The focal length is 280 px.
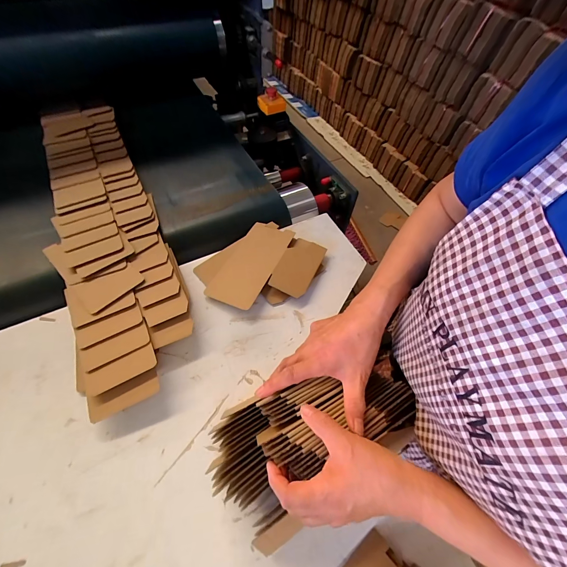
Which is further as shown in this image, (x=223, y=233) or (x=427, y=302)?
(x=223, y=233)

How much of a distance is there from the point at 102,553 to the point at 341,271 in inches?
25.16

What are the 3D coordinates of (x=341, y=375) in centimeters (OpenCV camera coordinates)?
(6.8, 10.7, 32.6)

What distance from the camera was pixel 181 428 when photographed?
0.488 meters

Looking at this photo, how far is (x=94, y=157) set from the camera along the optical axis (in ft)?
2.571

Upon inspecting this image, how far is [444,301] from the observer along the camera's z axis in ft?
0.772

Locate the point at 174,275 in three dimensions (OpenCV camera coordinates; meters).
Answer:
(-0.231, -0.016, 0.594)

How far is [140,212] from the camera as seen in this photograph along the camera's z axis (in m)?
0.679

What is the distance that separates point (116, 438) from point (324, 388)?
380 millimetres

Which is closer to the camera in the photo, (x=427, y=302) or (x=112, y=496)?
(x=427, y=302)

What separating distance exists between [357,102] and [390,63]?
1.286ft

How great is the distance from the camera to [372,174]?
2263 millimetres

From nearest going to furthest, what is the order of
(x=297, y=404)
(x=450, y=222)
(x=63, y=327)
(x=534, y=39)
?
(x=297, y=404)
(x=450, y=222)
(x=63, y=327)
(x=534, y=39)

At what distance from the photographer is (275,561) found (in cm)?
40.3

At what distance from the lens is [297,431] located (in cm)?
31.3

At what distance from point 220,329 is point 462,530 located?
45.8 centimetres

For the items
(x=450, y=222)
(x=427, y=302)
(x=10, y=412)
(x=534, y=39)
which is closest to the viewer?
(x=427, y=302)

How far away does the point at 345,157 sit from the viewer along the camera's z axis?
7.930 ft

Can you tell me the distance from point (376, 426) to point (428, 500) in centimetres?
8.0

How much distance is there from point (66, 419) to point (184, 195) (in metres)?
0.549

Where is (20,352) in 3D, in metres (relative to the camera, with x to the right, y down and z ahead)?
(-0.500, 0.131, 0.535)

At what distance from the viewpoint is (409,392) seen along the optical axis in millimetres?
333
